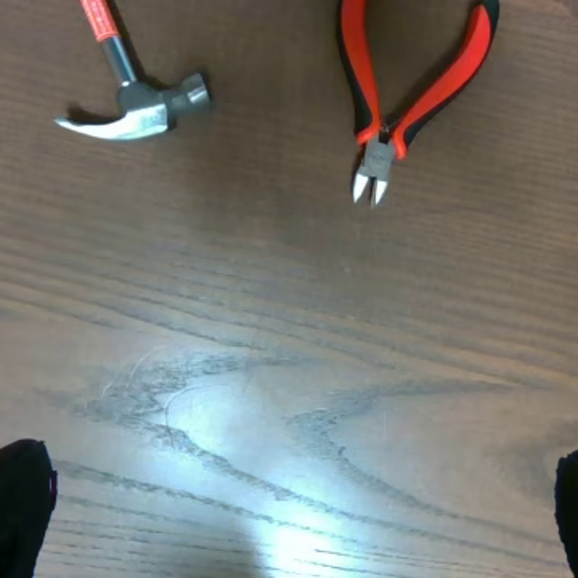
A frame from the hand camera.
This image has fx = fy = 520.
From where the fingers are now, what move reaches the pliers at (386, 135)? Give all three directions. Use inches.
right by 1.4 in, up by 1.2 in, forward by 6.8 in
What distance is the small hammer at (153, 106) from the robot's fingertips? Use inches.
7.2 in
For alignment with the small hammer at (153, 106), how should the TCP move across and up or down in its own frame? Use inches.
left by 2.6 in, up by 1.8 in
